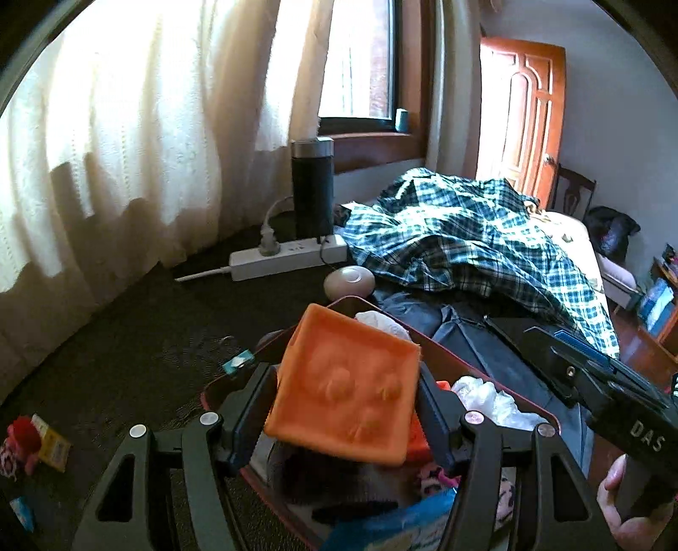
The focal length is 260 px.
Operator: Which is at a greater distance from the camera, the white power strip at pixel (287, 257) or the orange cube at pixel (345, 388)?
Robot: The white power strip.
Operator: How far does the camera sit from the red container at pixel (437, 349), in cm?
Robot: Approximately 21.0 centimeters.
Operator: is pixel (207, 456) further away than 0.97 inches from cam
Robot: Yep.
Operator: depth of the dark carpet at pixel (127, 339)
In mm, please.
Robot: Approximately 265 millimeters.
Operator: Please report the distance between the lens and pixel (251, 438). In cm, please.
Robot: Approximately 7.5 centimeters.
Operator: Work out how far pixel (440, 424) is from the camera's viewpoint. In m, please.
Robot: Approximately 0.075 meters.
